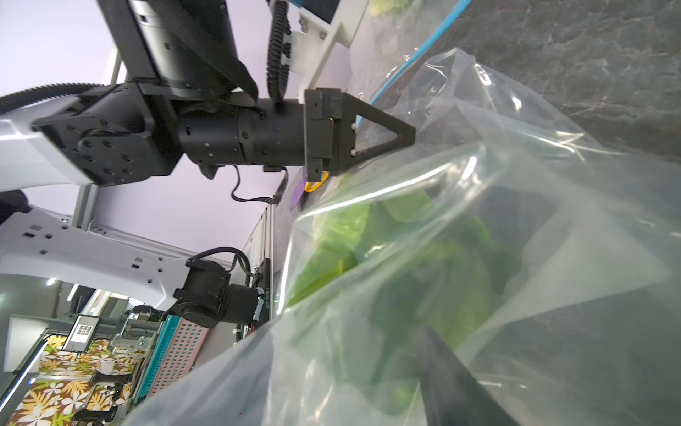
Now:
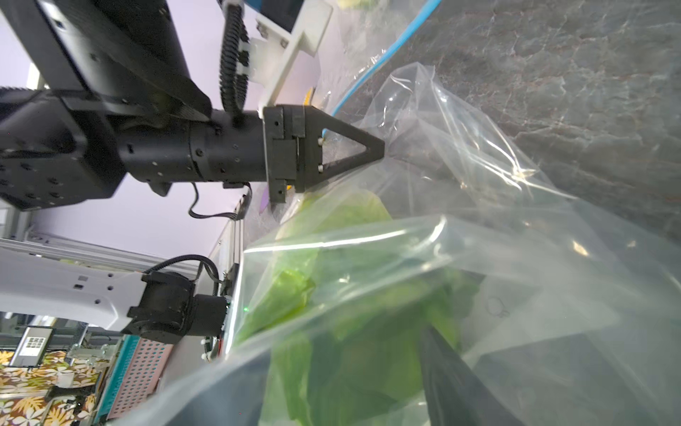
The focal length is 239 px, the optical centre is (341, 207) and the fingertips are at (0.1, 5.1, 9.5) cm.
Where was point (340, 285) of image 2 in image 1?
[376, 251]
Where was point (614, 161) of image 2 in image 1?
[663, 135]
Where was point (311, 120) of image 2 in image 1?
[347, 105]
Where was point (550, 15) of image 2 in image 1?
[590, 1]
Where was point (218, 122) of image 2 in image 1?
[262, 108]
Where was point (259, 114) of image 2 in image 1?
[300, 99]
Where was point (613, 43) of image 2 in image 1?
[660, 21]
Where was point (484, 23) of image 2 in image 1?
[519, 16]
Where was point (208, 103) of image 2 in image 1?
[255, 88]
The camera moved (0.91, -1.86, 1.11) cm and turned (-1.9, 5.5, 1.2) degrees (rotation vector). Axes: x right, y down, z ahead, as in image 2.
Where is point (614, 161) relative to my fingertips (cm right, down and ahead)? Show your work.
Same point in image 1: (663, 135)
Lens distortion: small
With the camera's turn undone = (663, 135) rotated by (1.9, -5.5, -1.2) degrees = (607, 129)
Parallax in y = 129 - 161 = -32 px
Pixels from centre = 129 - 207 = -78 px
Depth = (focal length · move down - pixels from centre · move ahead) / parallax = (239 · (-1.86) - (-78) · 1.11) / (-32) = (-444.54 - (-86.58)) / (-32) = -357.96 / (-32) = 11.2 cm
Right of the camera ≈ 12.8 cm
Down from the camera ≈ -2.0 cm
Offset = (right, down, depth) - fingertips = (12.8, -2.0, 11.2) - (0.1, 5.1, 9.5) = (12.7, -7.1, 1.7) cm
Between the fingers? no
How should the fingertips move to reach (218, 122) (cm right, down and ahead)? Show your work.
Same point in image 1: (262, 108)
Lens distortion: small, but non-square pixels can throw off triangulation
Estimated depth ≈ 17.9 cm
Right of the camera ≈ -9.3 cm
Down from the camera ≈ -5.9 cm
Offset = (right, down, depth) - fingertips = (-9.3, -5.9, 17.9) - (0.1, 5.1, 9.5) = (-9.4, -11.0, 8.4) cm
Between the fingers? no
